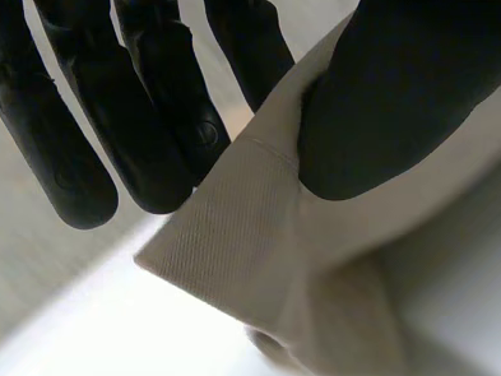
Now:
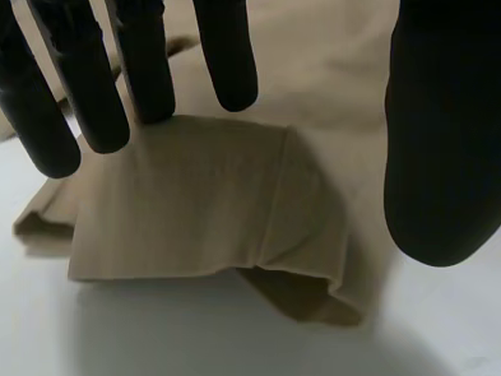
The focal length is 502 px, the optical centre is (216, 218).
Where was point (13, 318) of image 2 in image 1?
out of view
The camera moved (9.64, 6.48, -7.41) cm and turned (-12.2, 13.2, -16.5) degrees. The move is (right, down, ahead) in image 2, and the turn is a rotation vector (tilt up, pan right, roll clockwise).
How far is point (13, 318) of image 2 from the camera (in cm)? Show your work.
In image 1: out of view, so can't triangulate
Depth ≈ 20.2 cm
